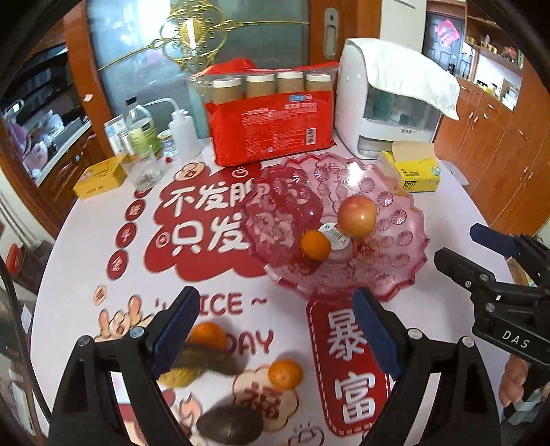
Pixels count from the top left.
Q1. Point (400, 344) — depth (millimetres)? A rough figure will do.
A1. 64 millimetres

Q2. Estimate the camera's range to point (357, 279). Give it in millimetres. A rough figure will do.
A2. 255 millimetres

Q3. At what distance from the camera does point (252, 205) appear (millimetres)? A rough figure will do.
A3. 287 millimetres

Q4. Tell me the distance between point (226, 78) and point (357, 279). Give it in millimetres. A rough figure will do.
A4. 404 millimetres

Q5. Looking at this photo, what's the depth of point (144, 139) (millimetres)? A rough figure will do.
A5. 421 millimetres

